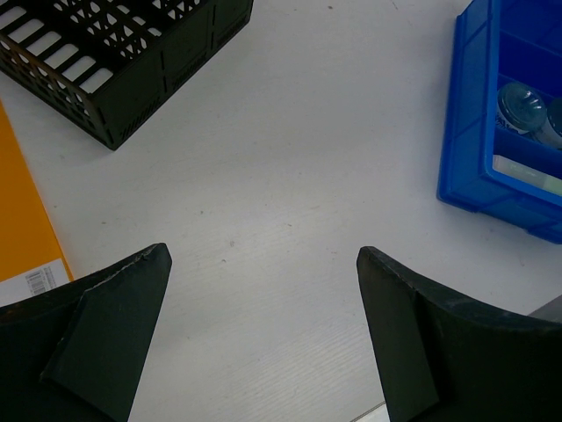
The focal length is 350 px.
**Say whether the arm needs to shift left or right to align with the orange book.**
left

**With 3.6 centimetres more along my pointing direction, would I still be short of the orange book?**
Yes

